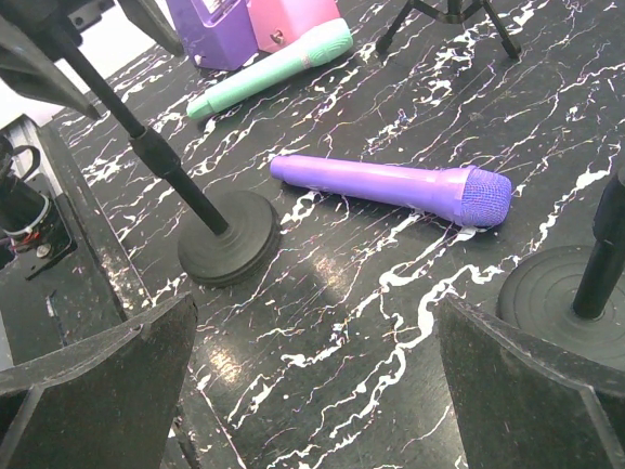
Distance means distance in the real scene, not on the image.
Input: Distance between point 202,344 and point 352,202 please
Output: About 19.3 cm.
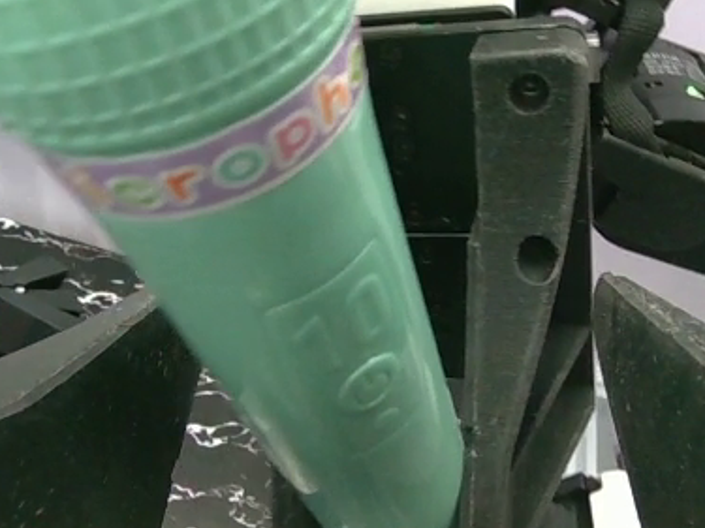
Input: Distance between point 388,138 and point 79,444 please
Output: About 9.5 cm.
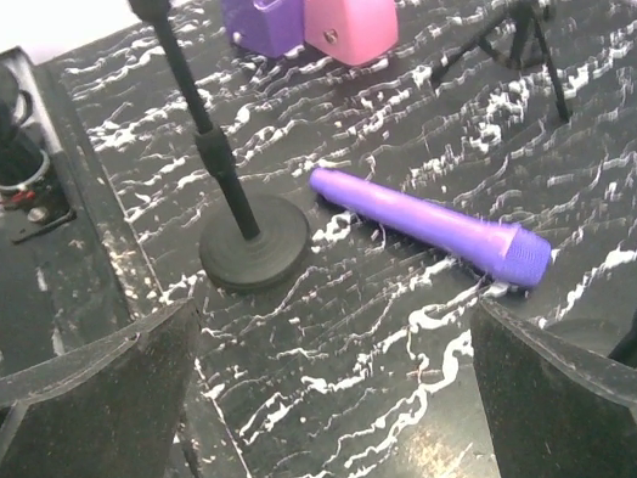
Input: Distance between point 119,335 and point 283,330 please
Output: About 30.8 cm.
